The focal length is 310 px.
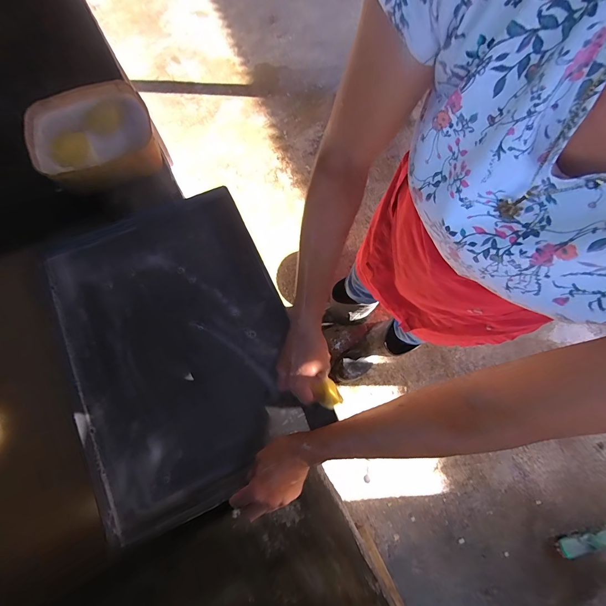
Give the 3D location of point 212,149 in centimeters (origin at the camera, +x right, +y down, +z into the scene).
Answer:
(-46.1, -78.0, 156.8)

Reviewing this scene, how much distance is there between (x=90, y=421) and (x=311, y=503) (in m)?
0.348

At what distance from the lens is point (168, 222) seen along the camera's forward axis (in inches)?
21.75

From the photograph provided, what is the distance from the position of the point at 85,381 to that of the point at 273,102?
1.684 m

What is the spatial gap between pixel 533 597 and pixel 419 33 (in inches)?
66.66

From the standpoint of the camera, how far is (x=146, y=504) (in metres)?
0.431

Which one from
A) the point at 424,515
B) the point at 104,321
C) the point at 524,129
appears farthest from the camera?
the point at 424,515

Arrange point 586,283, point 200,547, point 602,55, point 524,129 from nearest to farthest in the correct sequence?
point 602,55 < point 524,129 < point 586,283 < point 200,547

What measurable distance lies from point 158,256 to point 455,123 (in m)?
0.490

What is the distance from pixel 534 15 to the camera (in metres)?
0.145

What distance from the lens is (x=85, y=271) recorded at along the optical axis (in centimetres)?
53.1

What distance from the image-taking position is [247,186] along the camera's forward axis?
146.8 cm

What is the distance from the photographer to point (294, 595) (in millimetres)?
411

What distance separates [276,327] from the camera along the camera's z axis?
516 mm

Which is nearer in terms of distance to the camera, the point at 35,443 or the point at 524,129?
the point at 524,129

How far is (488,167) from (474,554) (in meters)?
1.447

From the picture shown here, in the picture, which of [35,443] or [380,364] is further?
[380,364]

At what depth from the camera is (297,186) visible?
1.489 metres

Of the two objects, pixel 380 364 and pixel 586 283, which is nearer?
pixel 586 283

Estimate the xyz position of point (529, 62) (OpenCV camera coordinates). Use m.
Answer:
(0.118, -0.125, 0.160)

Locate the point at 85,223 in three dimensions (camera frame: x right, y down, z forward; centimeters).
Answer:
(-48.5, -17.7, 68.7)

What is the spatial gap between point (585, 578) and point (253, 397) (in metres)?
1.549

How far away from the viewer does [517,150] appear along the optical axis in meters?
0.181
